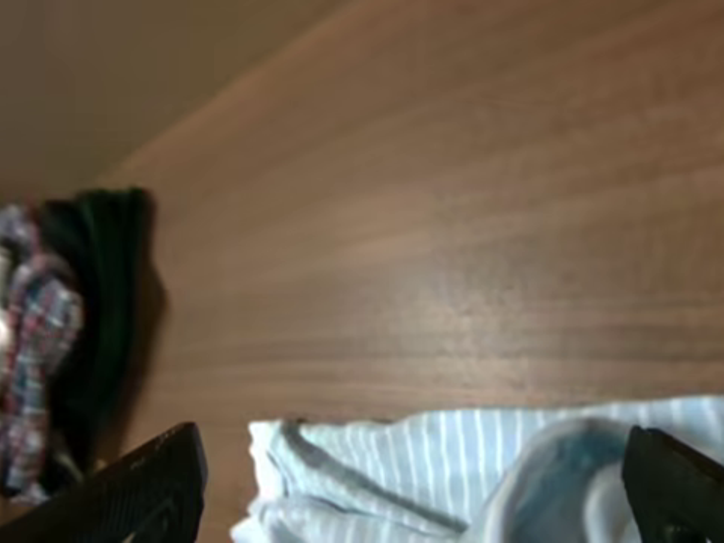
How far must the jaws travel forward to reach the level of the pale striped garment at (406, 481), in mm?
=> 97
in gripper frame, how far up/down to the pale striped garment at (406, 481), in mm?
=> down by 117
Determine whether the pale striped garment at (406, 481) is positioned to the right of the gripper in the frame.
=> no
